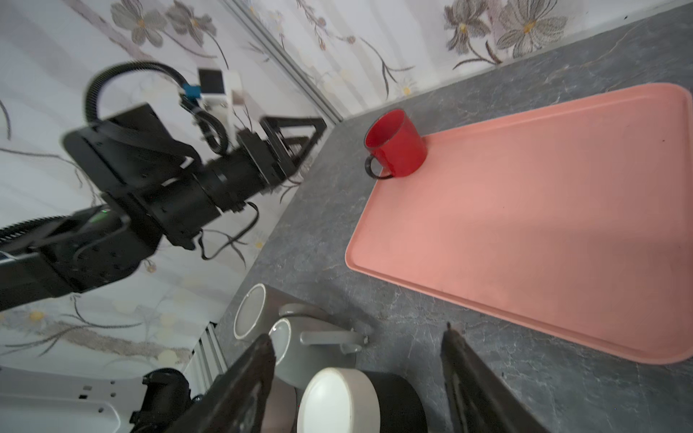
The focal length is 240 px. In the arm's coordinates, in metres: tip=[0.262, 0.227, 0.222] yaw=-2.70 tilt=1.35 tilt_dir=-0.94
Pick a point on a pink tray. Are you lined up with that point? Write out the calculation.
Pink tray: pixel (537, 224)
Spot straight below the gripper: (514, 419)
Error right in the picture: about 0.094 m
Error up in the picture: about 0.150 m
Picture right, in the arm's axes = (cos(yaw), sin(yaw)) = (cos(-2.70), sin(-2.70)) = (-0.904, -0.427)
Picture up, in the arm's axes = (-sin(yaw), cos(yaw)) = (0.427, -0.904)
Move = error right * picture right + error up * picture up = 0.094 * (-0.904, -0.427) + 0.150 * (0.427, -0.904) = (-0.021, -0.176) m
Target = tip + move = (0.262, 0.227) + (-0.021, -0.176) = (0.241, 0.051) m
Distance to move = sqrt((-0.021)^2 + (-0.176)^2) = 0.177 m
Lined up (within 0.02 m)? 0.177 >= 0.02, so no
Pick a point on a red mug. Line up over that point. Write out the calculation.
Red mug: pixel (393, 141)
Spot straight below the gripper: (514, 419)
Error right in the picture: about -0.013 m
Error up in the picture: about 0.327 m
Picture right, in the arm's axes = (cos(yaw), sin(yaw)) = (cos(-2.70), sin(-2.70)) = (-0.904, -0.427)
Picture up, in the arm's axes = (-sin(yaw), cos(yaw)) = (0.427, -0.904)
Move = error right * picture right + error up * picture up = -0.013 * (-0.904, -0.427) + 0.327 * (0.427, -0.904) = (0.151, -0.290) m
Target = tip + move = (0.262, 0.227) + (0.151, -0.290) = (0.413, -0.063) m
Distance to move = sqrt(0.151^2 + (-0.290)^2) = 0.327 m
Lined up already (within 0.02 m)? 0.327 >= 0.02, so no
